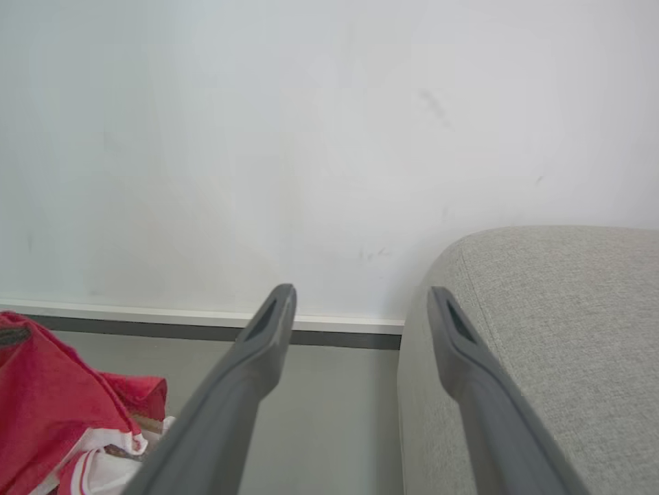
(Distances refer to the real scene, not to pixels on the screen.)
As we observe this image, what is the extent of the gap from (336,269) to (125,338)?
43.6 cm

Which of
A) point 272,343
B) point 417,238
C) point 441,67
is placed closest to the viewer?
point 272,343

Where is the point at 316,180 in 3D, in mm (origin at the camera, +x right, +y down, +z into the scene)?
(-17, -92, 479)

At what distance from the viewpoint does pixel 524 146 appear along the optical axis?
41.8 cm

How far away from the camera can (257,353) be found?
0.081m

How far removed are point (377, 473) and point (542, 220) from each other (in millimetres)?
434

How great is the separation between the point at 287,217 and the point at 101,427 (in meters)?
0.327

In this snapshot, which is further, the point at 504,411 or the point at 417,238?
the point at 417,238

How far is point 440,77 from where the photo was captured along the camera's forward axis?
0.395 metres

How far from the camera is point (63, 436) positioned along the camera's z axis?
302 mm

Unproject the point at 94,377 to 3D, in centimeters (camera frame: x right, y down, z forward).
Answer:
(-20.2, 11.1, 29.6)

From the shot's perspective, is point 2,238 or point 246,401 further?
point 2,238

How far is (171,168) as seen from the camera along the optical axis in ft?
1.628

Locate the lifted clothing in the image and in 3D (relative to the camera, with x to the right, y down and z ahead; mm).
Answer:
(31, 399), at (-247, 125, 284)

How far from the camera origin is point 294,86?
42.4 centimetres

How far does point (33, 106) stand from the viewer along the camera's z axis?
0.474 meters

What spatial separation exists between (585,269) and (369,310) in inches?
15.09

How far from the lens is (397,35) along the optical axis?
0.381 meters
